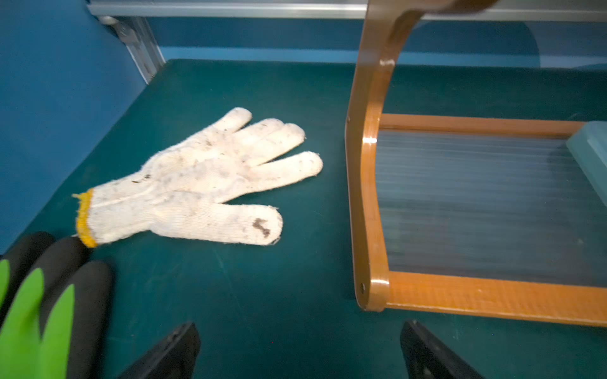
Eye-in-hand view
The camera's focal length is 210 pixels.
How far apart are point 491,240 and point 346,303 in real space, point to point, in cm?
Around 11.8 centimeters, point to point.
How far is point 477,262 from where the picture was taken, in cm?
It's about 14.7 centimeters away.
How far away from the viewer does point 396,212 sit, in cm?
The depth is 16.9 centimeters.
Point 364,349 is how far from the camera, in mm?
128 millimeters or so.
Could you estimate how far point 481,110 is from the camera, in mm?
About 260 millimeters.
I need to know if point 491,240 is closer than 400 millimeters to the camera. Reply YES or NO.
YES
